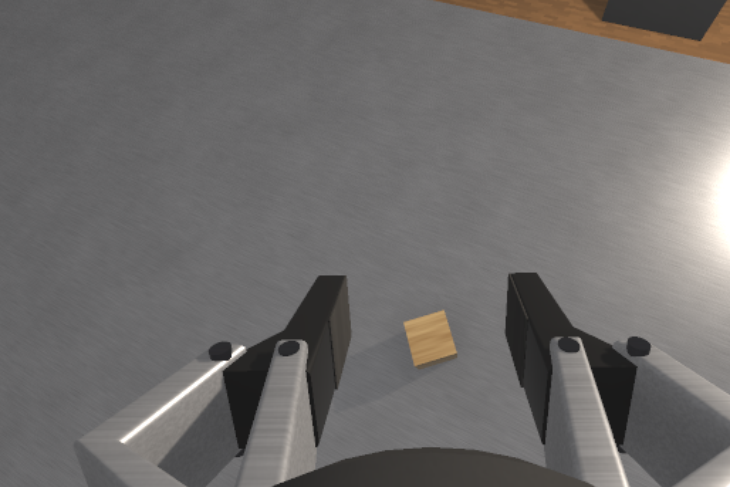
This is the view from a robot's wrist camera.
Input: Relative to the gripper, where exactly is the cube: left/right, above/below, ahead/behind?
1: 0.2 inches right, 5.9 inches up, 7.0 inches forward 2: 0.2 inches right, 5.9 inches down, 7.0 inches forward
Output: 2
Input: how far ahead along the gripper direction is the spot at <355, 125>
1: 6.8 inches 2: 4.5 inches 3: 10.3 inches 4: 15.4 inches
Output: 4
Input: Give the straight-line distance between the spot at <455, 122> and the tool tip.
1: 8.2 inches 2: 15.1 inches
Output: 2
